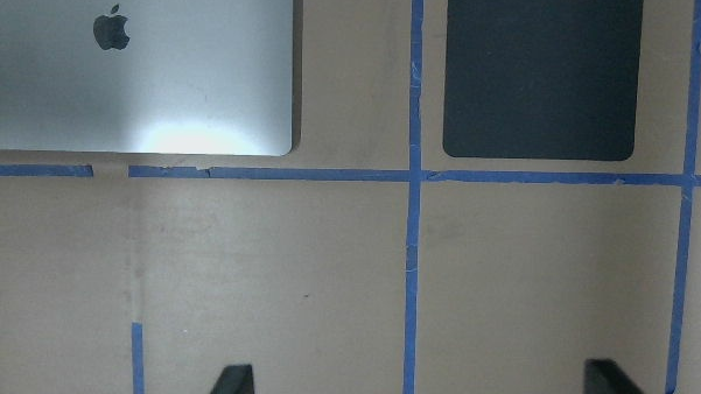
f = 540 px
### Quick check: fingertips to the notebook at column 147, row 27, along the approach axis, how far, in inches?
12.2 inches

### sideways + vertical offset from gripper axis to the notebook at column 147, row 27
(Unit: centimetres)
20.4 centimetres left and 15.2 centimetres up

